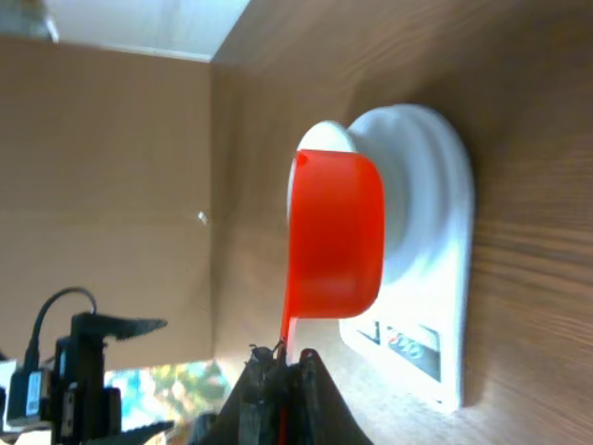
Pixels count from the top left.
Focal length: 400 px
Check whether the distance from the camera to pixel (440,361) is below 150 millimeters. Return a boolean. False
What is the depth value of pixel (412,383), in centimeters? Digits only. 31.7
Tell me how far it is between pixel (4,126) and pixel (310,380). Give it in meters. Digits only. 1.098
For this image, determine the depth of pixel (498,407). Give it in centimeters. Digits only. 26.2
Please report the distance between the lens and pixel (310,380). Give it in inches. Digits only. 2.9
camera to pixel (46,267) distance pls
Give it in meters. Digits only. 0.961
